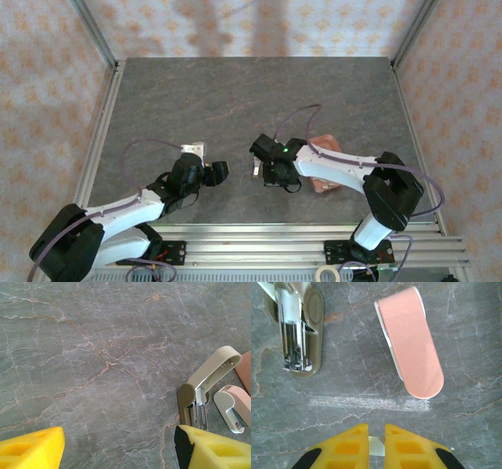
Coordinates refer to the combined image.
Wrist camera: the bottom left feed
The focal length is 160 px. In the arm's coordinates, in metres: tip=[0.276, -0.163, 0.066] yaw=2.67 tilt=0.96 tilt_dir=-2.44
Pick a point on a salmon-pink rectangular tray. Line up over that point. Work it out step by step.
Salmon-pink rectangular tray: at (246, 368)
Where the gripper would land: (88, 437)
Error right in the picture: about 0.256 m
Error up in the picture: about 0.108 m
Picture right, in the arm's axes = (cos(yaw), sin(yaw)) = (cos(2.67), sin(2.67)) = (-0.891, 0.454)
Picture up, in the arm's axes = (-sin(yaw), cos(yaw)) = (-0.454, -0.891)
Move = error right * picture right + error up * picture up = 0.256 * (-0.891, 0.454) + 0.108 * (-0.454, -0.891) = (-0.277, 0.020) m
Goal = tip + move = (0.276, -0.163) + (-0.277, 0.020) = (-0.001, -0.143) m
Distance to move = sqrt((-0.277)^2 + 0.020^2) = 0.278 m
Lined up to begin with (within 0.02 m)? 0.278 >= 0.02, so no
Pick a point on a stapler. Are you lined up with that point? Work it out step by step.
Stapler: at (212, 372)
Where the gripper would land: (88, 437)
Error right in the picture: about 0.112 m
Error up in the picture: about 0.063 m
Picture right, in the arm's axes = (cos(yaw), sin(yaw)) = (cos(2.67), sin(2.67)) = (-0.891, 0.454)
Picture up, in the arm's axes = (-sin(yaw), cos(yaw)) = (-0.454, -0.891)
Move = error right * picture right + error up * picture up = 0.112 * (-0.891, 0.454) + 0.063 * (-0.454, -0.891) = (-0.128, -0.005) m
Goal = tip + move = (0.276, -0.163) + (-0.128, -0.005) = (0.148, -0.168) m
Distance to move = sqrt((-0.128)^2 + (-0.005)^2) = 0.128 m
Lined up (within 0.02 m)? 0.128 >= 0.02, so no
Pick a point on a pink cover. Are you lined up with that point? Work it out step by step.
Pink cover: at (243, 402)
Where the gripper would land: (88, 437)
Error right in the picture: about 0.187 m
Error up in the picture: about 0.041 m
Picture right, in the arm's axes = (cos(yaw), sin(yaw)) = (cos(2.67), sin(2.67)) = (-0.891, 0.454)
Picture up, in the arm's axes = (-sin(yaw), cos(yaw)) = (-0.454, -0.891)
Move = error right * picture right + error up * picture up = 0.187 * (-0.891, 0.454) + 0.041 * (-0.454, -0.891) = (-0.185, 0.048) m
Goal = tip + move = (0.276, -0.163) + (-0.185, 0.048) = (0.091, -0.115) m
Distance to move = sqrt((-0.185)^2 + 0.048^2) = 0.191 m
Lined up (within 0.02 m)? 0.191 >= 0.02, so no
